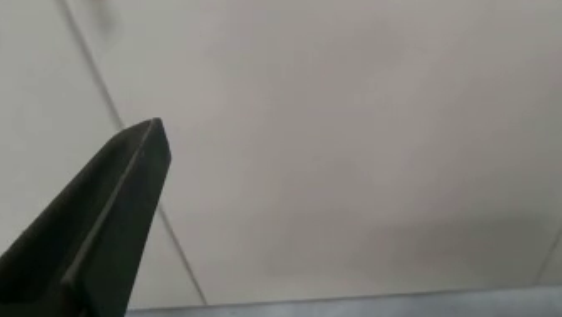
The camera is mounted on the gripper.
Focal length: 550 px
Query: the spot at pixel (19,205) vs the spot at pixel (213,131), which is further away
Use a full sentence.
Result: Ranking the spot at pixel (19,205) and the spot at pixel (213,131) by depth, the farther comes out as the spot at pixel (19,205).
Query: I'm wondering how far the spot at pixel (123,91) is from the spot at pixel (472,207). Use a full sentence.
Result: The spot at pixel (472,207) and the spot at pixel (123,91) sit about 35.5 centimetres from each other.
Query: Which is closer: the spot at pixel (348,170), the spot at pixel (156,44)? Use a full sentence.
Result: Of the spot at pixel (348,170) and the spot at pixel (156,44), the one in front from the camera's view is the spot at pixel (156,44).
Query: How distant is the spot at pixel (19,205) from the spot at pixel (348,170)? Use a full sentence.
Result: A straight line from the spot at pixel (348,170) to the spot at pixel (19,205) would be 32.2 centimetres long.
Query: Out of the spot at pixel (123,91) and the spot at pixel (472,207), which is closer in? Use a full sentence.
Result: Comparing how far the spot at pixel (123,91) and the spot at pixel (472,207) are from the camera, the nearer is the spot at pixel (123,91).
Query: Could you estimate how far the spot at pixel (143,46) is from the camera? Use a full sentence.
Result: The depth of the spot at pixel (143,46) is 39.5 centimetres.
